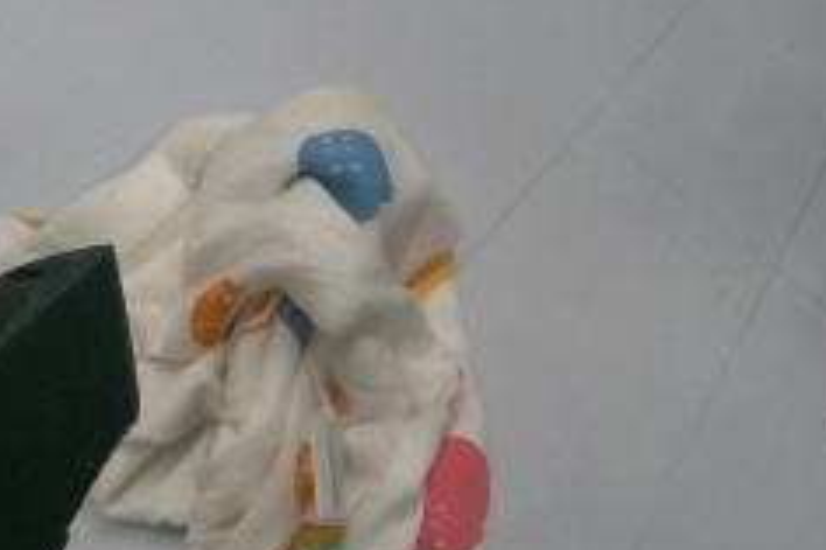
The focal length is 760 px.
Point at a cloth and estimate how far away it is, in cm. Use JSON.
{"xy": [302, 450], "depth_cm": 16.7}
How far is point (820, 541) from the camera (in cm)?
24.2
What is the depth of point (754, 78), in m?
0.347
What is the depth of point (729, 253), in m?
0.290
